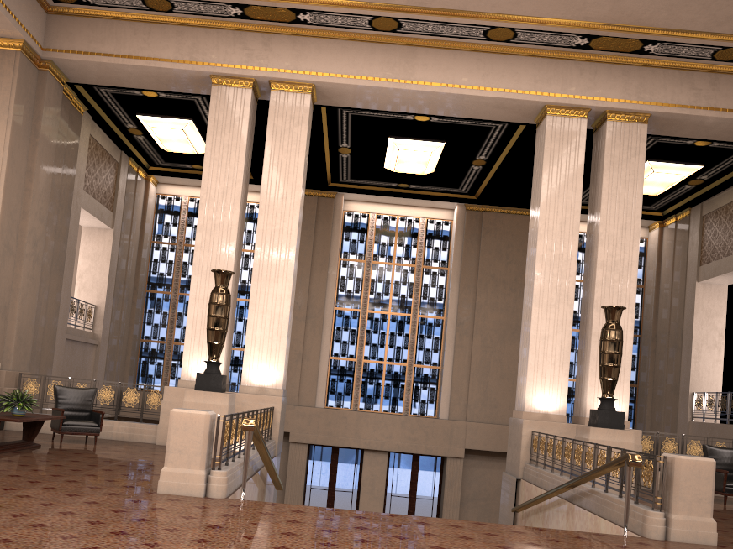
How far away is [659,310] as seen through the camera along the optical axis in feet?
63.5

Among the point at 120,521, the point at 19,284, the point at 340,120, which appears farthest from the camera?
the point at 340,120

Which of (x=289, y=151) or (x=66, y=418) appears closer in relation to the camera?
(x=66, y=418)

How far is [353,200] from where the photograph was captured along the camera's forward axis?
800 inches

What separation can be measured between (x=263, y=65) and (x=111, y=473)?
773 centimetres

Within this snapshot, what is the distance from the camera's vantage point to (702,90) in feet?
42.9

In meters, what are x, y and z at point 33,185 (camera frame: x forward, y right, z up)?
(12.68, -5.69, 1.51)

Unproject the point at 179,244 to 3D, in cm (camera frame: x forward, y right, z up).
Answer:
(2001, -505, 79)

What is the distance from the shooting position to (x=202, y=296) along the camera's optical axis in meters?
12.5

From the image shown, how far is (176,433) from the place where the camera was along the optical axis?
692 centimetres

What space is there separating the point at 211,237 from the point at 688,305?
1162cm

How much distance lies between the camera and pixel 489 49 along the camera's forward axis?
13.1m

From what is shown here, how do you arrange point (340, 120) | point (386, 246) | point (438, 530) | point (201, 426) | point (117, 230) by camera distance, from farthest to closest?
1. point (386, 246)
2. point (117, 230)
3. point (340, 120)
4. point (201, 426)
5. point (438, 530)

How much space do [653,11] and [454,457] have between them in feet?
36.0

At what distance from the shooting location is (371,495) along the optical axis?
60.2 feet

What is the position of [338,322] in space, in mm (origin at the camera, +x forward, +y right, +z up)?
(19818, -759, -1303)

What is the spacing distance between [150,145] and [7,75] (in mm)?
5483

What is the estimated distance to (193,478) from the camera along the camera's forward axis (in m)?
6.84

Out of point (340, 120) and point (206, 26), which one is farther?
point (340, 120)

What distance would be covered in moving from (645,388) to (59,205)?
48.3ft

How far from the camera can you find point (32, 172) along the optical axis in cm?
1271

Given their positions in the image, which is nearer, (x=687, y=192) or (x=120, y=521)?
(x=120, y=521)

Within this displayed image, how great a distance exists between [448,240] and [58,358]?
1046cm
